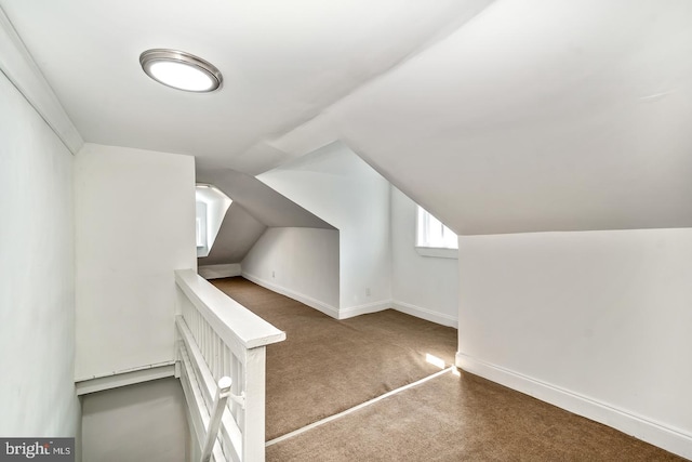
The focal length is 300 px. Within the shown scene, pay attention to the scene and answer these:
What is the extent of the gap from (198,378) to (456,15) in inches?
92.2

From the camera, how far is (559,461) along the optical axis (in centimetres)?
152

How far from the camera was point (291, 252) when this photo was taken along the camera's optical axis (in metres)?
5.26

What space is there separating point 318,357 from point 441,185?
189 centimetres

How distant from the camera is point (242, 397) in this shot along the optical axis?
1082 millimetres

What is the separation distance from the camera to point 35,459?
55.7 inches

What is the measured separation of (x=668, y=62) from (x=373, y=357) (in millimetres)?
2602

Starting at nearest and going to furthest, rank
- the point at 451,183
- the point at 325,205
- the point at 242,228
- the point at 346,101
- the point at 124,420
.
the point at 346,101 < the point at 451,183 < the point at 124,420 < the point at 325,205 < the point at 242,228

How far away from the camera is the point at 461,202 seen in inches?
83.4

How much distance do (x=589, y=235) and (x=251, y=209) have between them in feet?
15.1

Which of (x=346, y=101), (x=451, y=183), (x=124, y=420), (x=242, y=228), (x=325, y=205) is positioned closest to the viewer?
(x=346, y=101)

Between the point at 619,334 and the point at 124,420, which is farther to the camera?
the point at 124,420

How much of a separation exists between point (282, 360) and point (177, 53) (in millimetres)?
2436

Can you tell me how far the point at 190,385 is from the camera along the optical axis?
2.05m

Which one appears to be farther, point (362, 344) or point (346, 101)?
point (362, 344)

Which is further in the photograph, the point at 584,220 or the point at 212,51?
the point at 584,220

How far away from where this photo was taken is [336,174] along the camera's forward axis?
3982mm

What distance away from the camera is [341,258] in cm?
399

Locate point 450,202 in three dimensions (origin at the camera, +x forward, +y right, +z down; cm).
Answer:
(218, 75, -20)

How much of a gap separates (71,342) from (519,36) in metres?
3.20

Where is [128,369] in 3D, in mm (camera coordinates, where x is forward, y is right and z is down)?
(2514, -1804, 1146)

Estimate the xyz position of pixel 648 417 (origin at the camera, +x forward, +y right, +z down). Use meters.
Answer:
(1.64, 1.64, 1.01)

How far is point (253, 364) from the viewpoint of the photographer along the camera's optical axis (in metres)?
1.05
